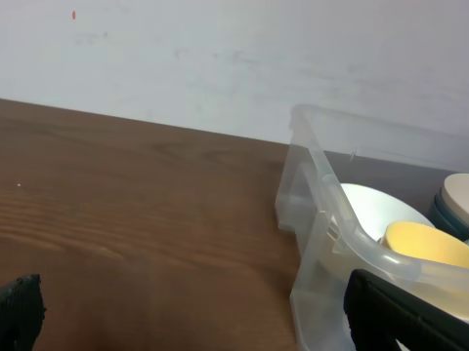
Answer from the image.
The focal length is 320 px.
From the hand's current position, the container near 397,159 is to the right.
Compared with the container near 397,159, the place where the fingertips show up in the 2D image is lower.
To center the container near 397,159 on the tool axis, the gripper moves 27.7cm right and 9.1cm down.
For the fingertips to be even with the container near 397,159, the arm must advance 31.4cm.
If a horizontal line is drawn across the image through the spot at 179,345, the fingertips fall above it.
